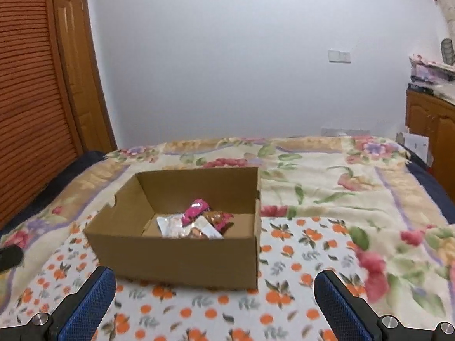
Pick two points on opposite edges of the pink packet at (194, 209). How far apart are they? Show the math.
Actual size ≈ 7.5 cm
Edge pixels: (181, 219), (206, 202)
Size in pixels = √((206 − 181)² + (219 − 202)²) = 30 px
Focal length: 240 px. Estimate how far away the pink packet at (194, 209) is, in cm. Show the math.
Depth = focal length × actual size / size in pixels = 240 × 7.5 / 30 = 60.0 cm
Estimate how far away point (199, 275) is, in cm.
38.8
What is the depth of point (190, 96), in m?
1.781
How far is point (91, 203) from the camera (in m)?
0.745
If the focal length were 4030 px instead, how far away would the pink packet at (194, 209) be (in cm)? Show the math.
Depth = focal length × actual size / size in pixels = 4030 × 7.5 / 30 = 1007.5 cm
